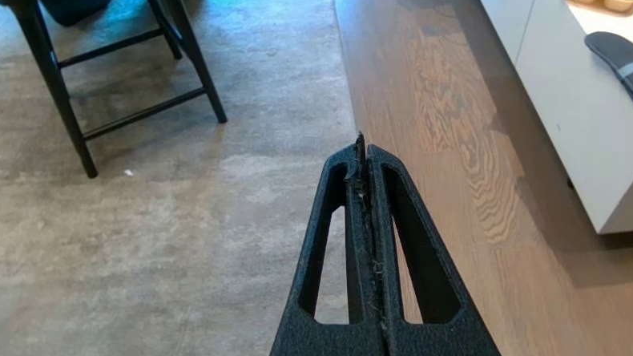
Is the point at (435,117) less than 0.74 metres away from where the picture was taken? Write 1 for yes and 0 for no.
0
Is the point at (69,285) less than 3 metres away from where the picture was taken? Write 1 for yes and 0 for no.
1
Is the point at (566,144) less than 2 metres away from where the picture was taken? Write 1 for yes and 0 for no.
1
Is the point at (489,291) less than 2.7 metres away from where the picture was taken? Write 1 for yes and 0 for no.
1
